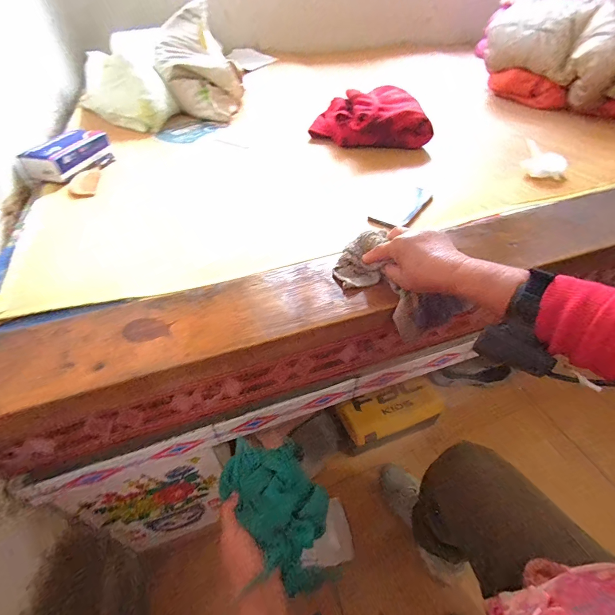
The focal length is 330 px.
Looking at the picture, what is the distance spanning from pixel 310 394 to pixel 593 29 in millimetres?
1372

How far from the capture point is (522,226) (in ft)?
1.850

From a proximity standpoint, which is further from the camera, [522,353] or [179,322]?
[179,322]

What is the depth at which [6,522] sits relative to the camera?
1.409 feet

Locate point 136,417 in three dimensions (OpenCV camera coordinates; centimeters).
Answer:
(-23.1, 14.8, 44.5)

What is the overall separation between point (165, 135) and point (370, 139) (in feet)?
1.954

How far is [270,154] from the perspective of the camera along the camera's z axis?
0.922 metres

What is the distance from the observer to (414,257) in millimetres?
398

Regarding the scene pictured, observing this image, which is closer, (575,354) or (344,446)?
(575,354)

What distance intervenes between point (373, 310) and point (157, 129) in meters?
0.935

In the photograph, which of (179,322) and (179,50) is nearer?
(179,322)

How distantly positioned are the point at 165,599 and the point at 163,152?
43.10 inches

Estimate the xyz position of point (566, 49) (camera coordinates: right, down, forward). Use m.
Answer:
(0.808, -0.803, 1.029)

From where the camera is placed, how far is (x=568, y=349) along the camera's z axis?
0.306m

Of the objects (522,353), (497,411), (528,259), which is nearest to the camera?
(522,353)

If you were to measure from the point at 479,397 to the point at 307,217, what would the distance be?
744 millimetres

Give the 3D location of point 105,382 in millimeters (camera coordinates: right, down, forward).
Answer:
(-211, 78, 345)

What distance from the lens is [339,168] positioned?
0.880m

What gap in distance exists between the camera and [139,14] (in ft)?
5.872

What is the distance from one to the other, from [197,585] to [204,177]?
1017 millimetres

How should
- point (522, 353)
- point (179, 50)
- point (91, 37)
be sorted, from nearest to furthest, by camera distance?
1. point (522, 353)
2. point (179, 50)
3. point (91, 37)

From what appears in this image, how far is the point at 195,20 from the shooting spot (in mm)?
1227

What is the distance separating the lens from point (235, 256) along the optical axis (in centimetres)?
75.8
